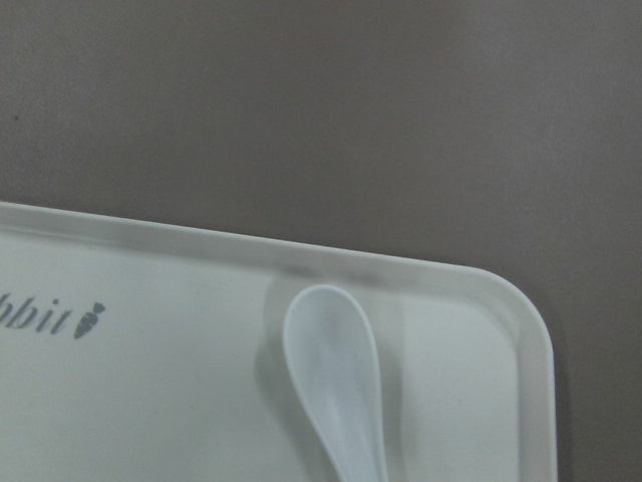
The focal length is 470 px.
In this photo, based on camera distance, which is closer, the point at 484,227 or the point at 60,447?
the point at 60,447

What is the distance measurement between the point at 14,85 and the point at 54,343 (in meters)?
0.146

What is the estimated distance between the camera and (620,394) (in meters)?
0.196

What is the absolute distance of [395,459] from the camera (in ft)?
0.605

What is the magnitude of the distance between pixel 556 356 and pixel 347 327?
91mm

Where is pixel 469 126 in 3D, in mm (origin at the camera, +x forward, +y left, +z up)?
(243, -77, 61)

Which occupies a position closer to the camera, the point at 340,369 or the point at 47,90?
the point at 340,369

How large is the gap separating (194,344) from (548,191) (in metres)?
0.183

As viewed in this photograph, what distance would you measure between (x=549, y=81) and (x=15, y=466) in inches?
12.18

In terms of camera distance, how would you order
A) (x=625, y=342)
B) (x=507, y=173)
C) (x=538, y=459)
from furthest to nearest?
(x=507, y=173), (x=625, y=342), (x=538, y=459)

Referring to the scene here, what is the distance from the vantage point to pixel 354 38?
0.264 m

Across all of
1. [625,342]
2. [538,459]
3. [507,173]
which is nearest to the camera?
[538,459]

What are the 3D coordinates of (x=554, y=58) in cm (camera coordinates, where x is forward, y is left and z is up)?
(26.1, -13.0, 10.4)

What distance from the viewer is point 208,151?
0.772 ft

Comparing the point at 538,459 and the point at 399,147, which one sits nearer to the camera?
the point at 538,459

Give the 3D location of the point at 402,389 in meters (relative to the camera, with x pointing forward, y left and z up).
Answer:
(0.194, -0.034, -0.060)

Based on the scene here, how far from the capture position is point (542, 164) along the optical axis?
0.774ft

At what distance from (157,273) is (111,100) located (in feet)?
0.336

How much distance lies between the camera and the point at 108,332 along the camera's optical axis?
200mm

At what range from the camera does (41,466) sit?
18.1cm

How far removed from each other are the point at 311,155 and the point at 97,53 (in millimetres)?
134

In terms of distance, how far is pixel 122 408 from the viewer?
0.190 metres

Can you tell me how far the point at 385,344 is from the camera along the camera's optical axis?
20.0 cm
